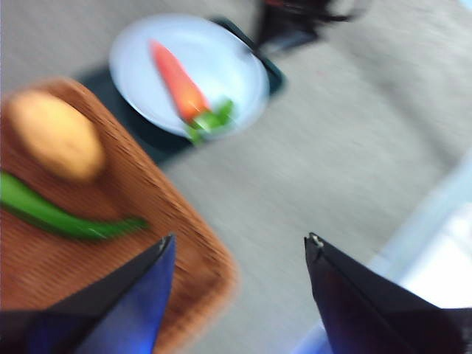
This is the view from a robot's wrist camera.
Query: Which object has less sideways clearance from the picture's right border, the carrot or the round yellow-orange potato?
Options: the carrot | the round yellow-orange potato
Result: the carrot
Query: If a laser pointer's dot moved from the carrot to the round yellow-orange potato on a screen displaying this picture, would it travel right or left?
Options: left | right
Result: left
